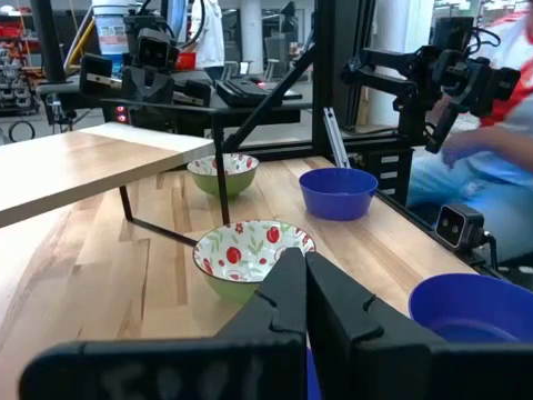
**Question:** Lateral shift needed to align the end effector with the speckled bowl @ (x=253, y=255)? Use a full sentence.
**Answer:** To line the gripper up with the speckled bowl @ (x=253, y=255), it needs to move 3.6 cm to the left.

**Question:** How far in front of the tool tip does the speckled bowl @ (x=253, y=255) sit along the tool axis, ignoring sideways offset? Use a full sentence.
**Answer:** Measured along the approach axis, the fingertips are short of the speckled bowl @ (x=253, y=255) by 26.9 cm.

